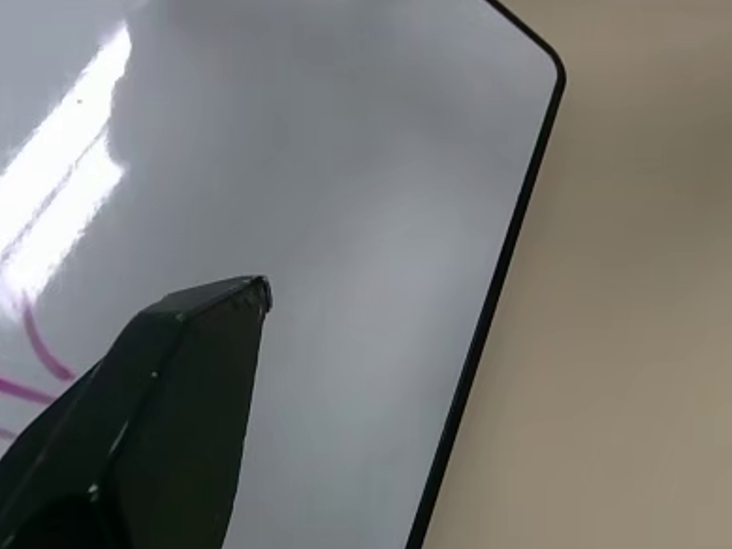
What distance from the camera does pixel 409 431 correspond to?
203 mm

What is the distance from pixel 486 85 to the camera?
0.263 m

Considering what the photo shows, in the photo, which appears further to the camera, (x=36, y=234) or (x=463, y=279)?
(x=463, y=279)

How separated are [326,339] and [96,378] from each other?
0.426ft

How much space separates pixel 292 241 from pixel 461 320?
0.056 meters

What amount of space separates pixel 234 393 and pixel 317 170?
5.18 inches

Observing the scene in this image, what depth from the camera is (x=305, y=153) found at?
21.7 cm

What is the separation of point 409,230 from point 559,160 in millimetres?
86

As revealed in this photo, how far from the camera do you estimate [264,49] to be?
222 millimetres

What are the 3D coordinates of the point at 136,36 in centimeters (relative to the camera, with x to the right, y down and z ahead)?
(-6.1, -6.4, 20.4)

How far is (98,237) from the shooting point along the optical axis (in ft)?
0.595

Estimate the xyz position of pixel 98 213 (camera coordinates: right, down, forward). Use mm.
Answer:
(-63, -15, 183)

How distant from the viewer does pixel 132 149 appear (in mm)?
193

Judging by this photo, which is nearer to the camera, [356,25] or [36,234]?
[36,234]

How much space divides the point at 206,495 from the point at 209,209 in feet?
0.410

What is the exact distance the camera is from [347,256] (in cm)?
21.2

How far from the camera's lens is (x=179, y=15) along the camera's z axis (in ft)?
0.697

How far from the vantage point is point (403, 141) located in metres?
0.236

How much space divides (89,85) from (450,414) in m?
0.129

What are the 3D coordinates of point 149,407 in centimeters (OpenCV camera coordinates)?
(-1.9, 1.2, 6.9)
